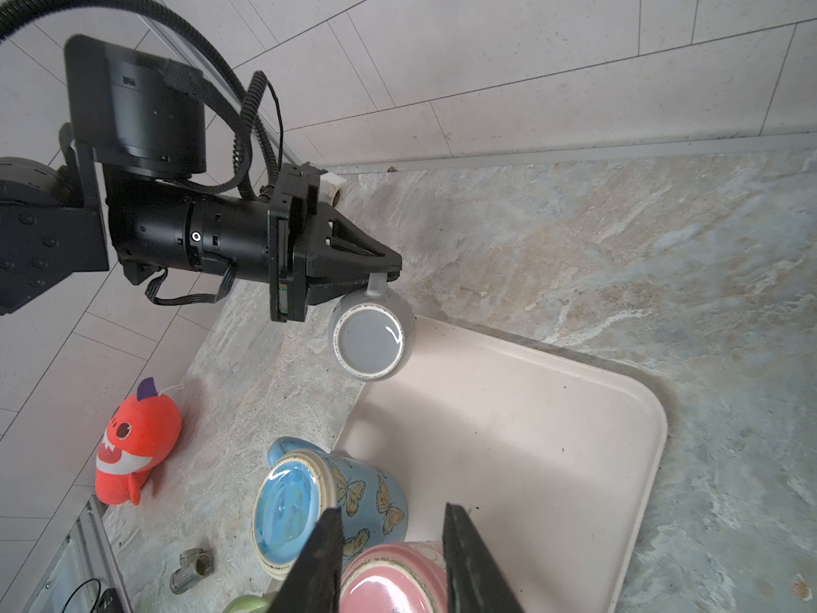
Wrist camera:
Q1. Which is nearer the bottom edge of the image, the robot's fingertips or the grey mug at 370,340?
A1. The robot's fingertips are nearer the bottom of the image than the grey mug at 370,340.

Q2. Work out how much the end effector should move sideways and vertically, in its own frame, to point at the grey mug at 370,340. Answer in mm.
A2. Move the gripper 13 mm to the left and 35 mm down.

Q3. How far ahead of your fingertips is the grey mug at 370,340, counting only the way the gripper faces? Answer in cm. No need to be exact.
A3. Still 17 cm.

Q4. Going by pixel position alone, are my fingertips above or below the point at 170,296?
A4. The fingertips appear below the point at 170,296 in the photo.

